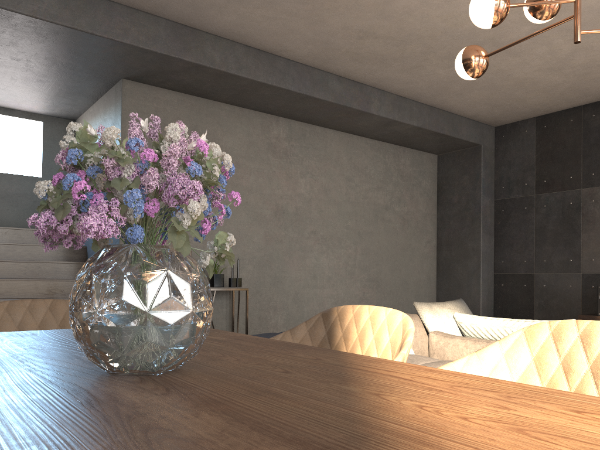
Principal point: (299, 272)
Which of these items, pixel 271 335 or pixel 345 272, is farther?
pixel 345 272

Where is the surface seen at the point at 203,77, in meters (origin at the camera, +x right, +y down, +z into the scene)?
(-0.89, -1.79, 4.76)

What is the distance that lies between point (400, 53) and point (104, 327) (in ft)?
15.9

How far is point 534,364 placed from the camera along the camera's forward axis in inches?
44.9

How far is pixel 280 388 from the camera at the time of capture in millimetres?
686

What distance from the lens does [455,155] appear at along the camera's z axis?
7342 mm

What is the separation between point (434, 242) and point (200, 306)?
7.12 metres

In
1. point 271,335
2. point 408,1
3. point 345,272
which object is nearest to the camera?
point 271,335

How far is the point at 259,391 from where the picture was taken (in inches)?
26.1

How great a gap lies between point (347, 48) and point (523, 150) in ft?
10.8

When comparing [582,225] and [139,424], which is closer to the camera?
[139,424]

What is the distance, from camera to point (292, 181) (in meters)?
5.99

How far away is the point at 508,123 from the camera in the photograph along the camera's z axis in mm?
7024

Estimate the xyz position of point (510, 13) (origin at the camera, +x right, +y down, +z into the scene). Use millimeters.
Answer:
(1682, -2070, 4132)

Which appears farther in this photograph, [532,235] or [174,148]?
[532,235]

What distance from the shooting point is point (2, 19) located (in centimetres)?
373

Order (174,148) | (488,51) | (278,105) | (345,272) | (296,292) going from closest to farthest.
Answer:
(174,148) → (488,51) → (278,105) → (296,292) → (345,272)

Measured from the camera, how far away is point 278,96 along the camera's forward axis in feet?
17.2

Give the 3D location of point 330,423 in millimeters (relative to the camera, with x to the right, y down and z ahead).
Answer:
(31, 152, 521)

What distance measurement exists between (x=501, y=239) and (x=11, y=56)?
6013 millimetres

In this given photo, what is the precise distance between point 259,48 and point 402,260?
11.4 feet

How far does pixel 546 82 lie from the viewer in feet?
18.3

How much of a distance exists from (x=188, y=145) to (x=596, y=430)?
2.04ft
